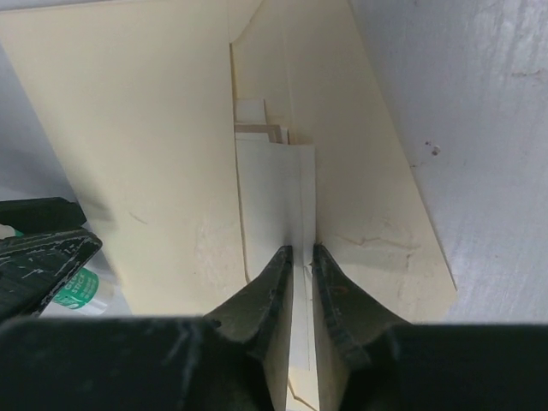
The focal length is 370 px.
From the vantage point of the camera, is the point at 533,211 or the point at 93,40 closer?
the point at 533,211

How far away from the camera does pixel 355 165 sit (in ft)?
0.412

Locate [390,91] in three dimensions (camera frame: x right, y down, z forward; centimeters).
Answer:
(3.5, -3.5, 10.9)

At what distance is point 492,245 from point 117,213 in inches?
6.24

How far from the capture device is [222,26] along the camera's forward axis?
0.116 meters

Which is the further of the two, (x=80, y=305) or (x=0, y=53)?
(x=80, y=305)

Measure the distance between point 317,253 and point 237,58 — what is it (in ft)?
0.234

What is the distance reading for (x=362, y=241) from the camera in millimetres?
141

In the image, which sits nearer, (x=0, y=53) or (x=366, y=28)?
(x=366, y=28)

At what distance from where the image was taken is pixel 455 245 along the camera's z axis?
129mm

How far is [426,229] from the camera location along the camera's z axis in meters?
0.130

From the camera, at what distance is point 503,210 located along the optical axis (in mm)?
117

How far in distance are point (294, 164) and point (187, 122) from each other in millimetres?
42

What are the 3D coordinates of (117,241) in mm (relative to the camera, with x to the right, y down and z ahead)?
(-76, 18, 188)

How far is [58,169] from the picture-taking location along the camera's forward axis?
17.6 cm

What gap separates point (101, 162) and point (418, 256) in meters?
0.136

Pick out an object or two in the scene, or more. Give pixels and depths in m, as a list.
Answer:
- envelope (139, 145): 0.152 m

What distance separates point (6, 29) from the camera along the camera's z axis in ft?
0.473
